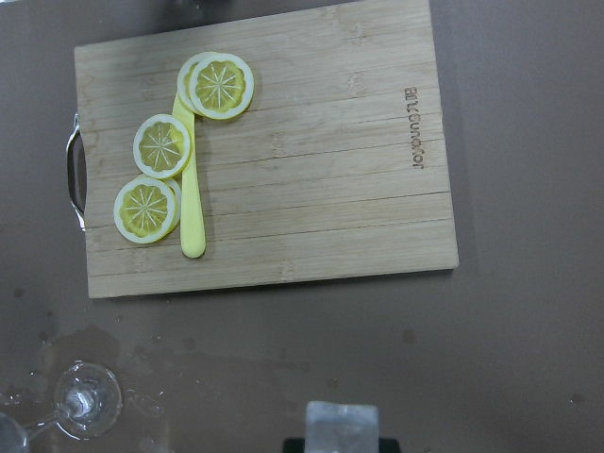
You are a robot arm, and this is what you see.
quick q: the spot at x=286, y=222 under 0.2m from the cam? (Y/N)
N
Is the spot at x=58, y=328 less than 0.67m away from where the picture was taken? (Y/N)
Y
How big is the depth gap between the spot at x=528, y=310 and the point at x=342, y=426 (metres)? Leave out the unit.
0.216
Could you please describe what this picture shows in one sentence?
A wooden cutting board with lemon slices and a yellow knife on it rests on a dark surface, with a clear stemmed glass lying at the lower left and part of a gripper at the bottom edge.
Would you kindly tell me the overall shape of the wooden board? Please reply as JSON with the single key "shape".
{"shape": "rectangular"}
